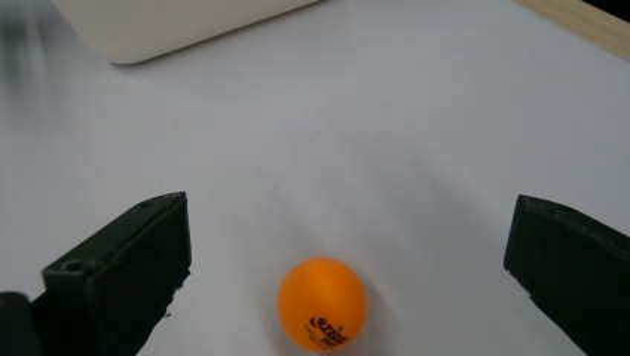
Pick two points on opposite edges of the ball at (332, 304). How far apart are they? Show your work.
Physical size ≈ 3.7 cm
Endpoints: (277, 304), (366, 304)
Apparent size = 366 − 277 = 89 px
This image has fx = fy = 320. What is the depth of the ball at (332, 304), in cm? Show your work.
Distance from the camera = focal length × physical size / apparent size = 320 × 3.7 / 89 = 13.3 cm
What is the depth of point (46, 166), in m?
0.222
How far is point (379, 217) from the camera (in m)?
0.185
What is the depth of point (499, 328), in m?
0.149
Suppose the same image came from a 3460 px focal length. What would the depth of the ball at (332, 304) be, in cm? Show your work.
Distance from the camera = focal length × physical size / apparent size = 3460 × 3.7 / 89 = 143.8 cm
